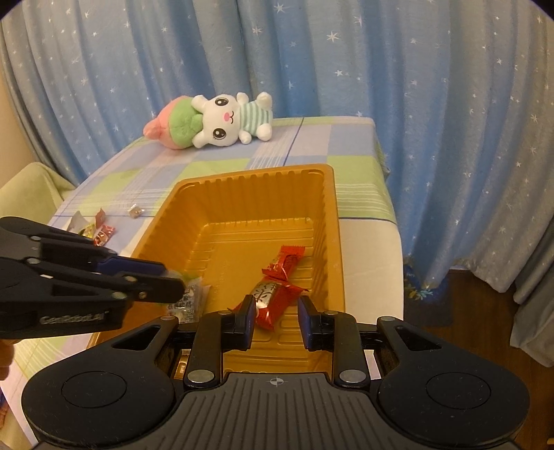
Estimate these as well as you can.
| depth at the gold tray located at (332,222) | 23.3 centimeters |
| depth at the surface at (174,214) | 31.8 centimeters |
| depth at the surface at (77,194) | 58.4 centimeters |
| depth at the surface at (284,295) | 23.5 centimeters |
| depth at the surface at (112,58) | 63.3 centimeters |
